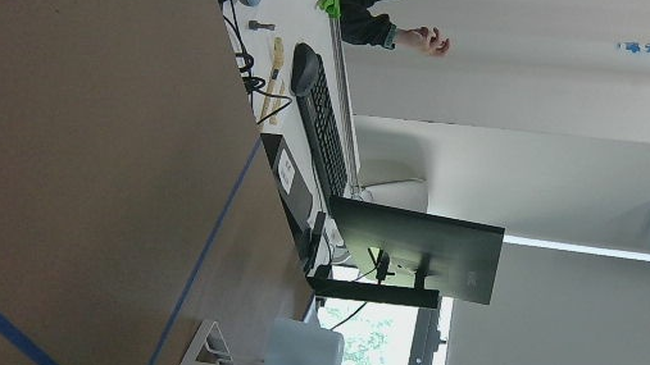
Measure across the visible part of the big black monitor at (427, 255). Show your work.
Actual size ≈ 31.1 cm
Edge pixels: (344, 240), (497, 268)
Size in the image = √((497 - 344)² + (268 - 240)²) = 156 px
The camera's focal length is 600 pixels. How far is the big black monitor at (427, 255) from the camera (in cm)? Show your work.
Distance from the camera = focal length · actual size / size in the image = 600 · 31.1 / 156 = 119.6 cm
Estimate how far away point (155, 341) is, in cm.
60.4
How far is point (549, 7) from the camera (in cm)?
270.7
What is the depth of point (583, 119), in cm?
239.0
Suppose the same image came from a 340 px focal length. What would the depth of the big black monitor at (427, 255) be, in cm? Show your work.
Distance from the camera = focal length · actual size / size in the image = 340 · 31.1 / 156 = 67.8 cm
